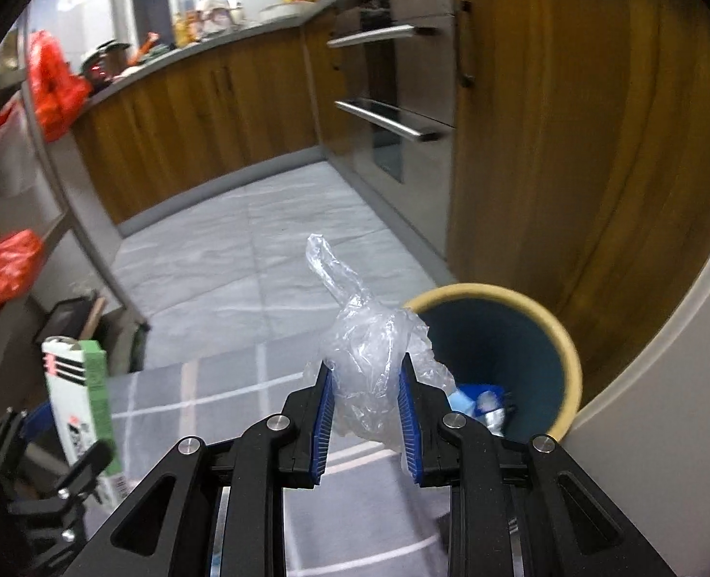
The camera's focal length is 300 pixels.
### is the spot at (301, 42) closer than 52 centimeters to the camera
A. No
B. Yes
A

